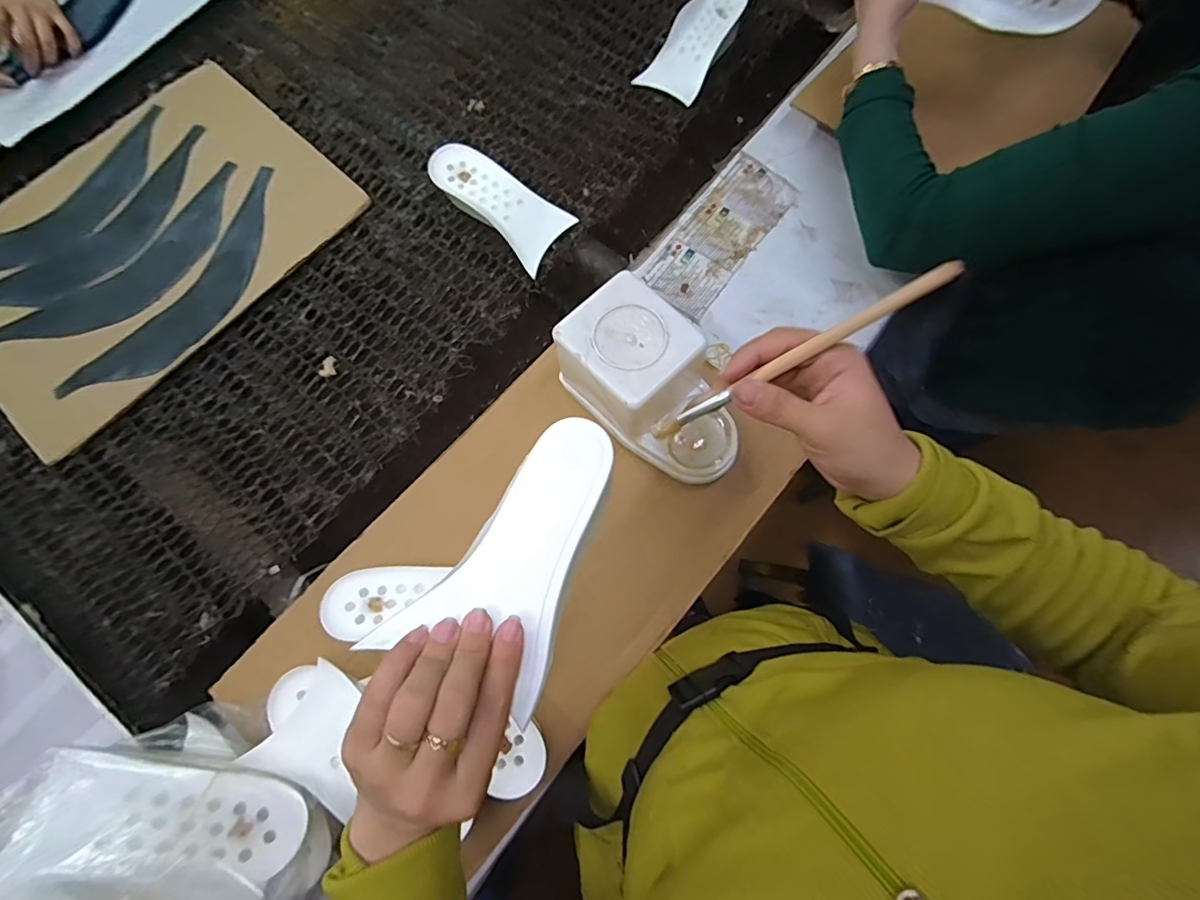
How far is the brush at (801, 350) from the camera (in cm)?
28.0
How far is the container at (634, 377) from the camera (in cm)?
49.6
